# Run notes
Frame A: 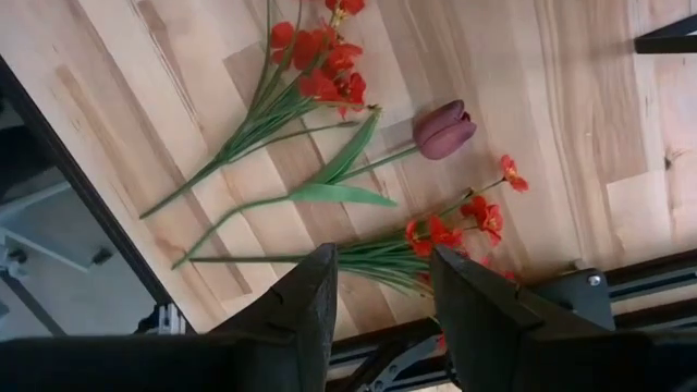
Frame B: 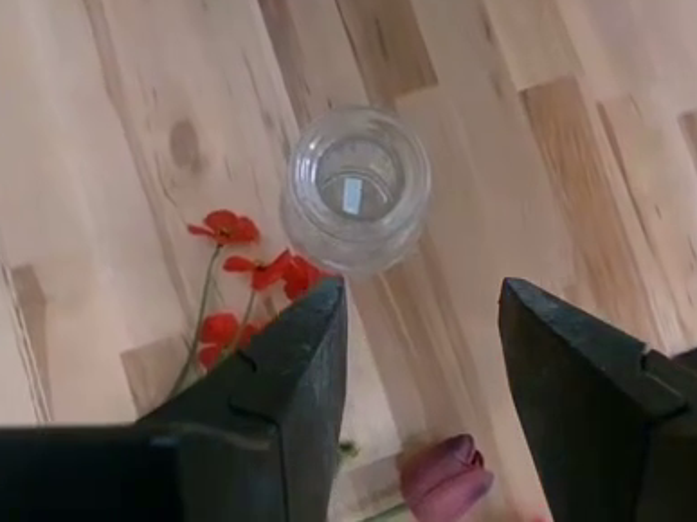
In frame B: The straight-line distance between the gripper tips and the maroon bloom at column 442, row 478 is 8.8 in.
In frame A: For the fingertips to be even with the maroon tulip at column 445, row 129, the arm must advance 6.7 in.
